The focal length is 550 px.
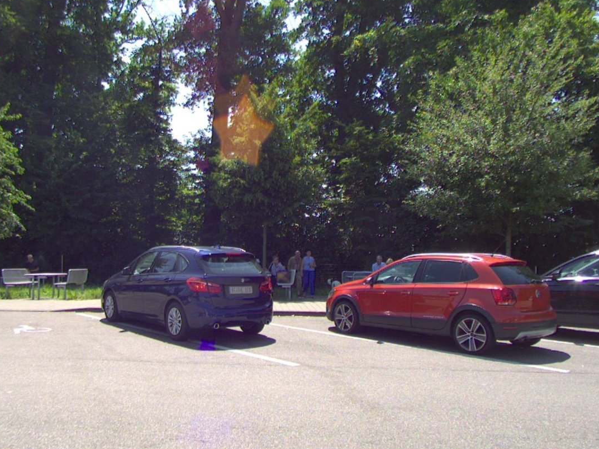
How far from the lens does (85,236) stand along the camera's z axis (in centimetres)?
2554

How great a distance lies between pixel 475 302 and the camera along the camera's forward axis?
8811mm

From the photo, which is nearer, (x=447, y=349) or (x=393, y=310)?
(x=447, y=349)

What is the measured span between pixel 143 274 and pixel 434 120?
1415cm

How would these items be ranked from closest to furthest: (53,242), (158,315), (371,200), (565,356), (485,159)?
(565,356) < (158,315) < (485,159) < (371,200) < (53,242)

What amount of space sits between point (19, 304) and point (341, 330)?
8.59 metres

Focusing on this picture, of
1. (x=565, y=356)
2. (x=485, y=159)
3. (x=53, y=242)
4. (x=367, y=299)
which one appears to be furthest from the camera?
(x=53, y=242)

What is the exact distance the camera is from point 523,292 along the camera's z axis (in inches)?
343

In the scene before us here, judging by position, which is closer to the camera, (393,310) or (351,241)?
(393,310)

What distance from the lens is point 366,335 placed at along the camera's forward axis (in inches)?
399

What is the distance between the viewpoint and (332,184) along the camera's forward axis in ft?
105

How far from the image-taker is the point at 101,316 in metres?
11.5

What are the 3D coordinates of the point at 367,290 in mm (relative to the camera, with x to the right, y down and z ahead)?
(1181, 1157, 10316)

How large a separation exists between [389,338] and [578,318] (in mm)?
3340

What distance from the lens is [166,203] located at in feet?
95.2

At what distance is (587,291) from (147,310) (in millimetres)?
7657

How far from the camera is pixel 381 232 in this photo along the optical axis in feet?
84.5

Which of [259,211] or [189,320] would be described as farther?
[259,211]

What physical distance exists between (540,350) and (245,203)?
1109cm

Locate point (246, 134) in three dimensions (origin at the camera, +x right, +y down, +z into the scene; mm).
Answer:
(-1750, -2824, 18245)

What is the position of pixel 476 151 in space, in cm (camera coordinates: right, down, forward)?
(534, -216, 1851)

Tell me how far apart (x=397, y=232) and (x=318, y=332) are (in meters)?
15.6

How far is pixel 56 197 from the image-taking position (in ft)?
84.3
